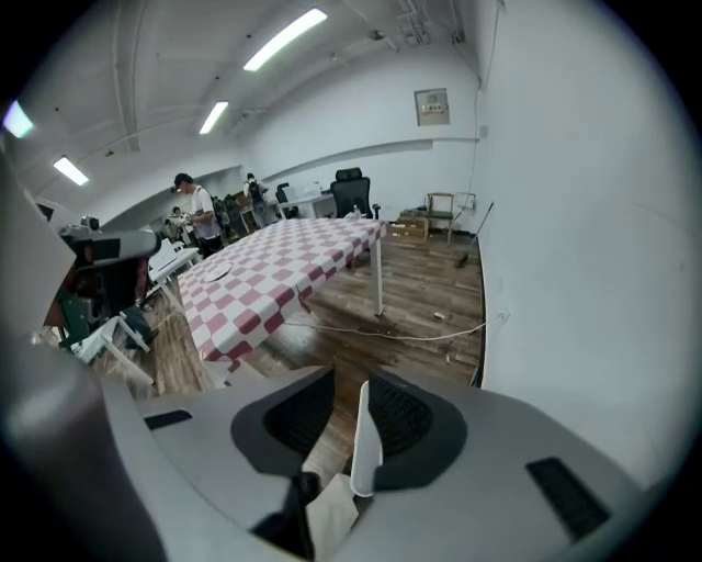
Operator: Q: distance between point x=473, y=299 and point x=343, y=319? Use m. Just the number.
Robot: 1.169
Operator: How far back from point x=228, y=276 is point x=343, y=319 along the optical axis? Use m. Just the number.
Robot: 0.702
Operator: From where the camera is, is point x=273, y=169 the more distant one compared to point x=473, y=299?
Robot: Yes.
